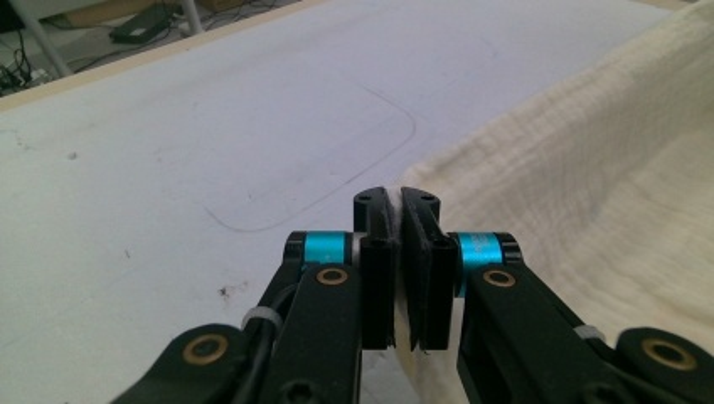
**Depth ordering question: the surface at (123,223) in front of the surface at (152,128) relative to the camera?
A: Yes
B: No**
A

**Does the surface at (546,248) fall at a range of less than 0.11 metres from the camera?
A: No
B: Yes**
A

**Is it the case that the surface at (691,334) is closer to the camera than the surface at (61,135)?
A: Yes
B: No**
A

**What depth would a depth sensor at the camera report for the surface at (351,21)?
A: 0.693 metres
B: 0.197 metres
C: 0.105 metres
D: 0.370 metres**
D

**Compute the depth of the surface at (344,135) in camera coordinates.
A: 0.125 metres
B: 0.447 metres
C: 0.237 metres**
C

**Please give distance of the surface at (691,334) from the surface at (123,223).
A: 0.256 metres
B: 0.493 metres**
A

